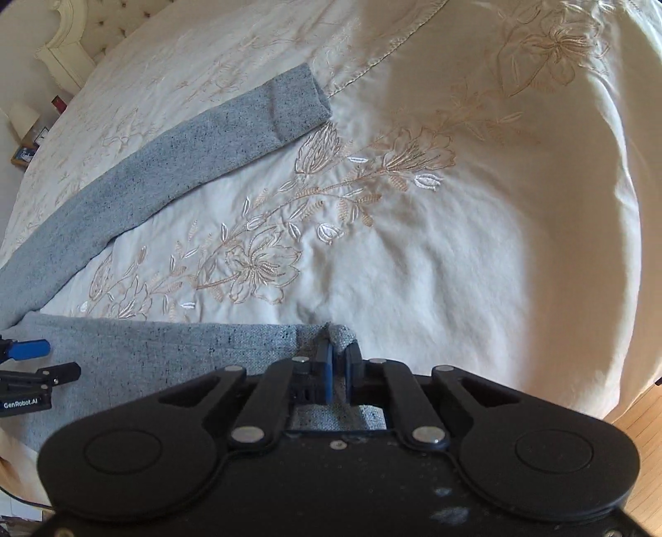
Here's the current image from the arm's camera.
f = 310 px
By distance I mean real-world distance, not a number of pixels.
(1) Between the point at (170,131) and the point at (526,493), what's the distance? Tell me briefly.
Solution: Close to 43.5 cm.
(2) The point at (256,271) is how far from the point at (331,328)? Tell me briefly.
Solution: Somewhere around 7.5 cm.
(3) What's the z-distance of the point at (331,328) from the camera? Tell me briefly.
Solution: 16.5 cm or so.
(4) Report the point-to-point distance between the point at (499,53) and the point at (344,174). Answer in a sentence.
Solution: They're about 15.1 cm apart.
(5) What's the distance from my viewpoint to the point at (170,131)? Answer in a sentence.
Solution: It's 31.8 cm away.
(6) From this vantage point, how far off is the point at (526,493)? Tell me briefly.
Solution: Roughly 3.5 cm.
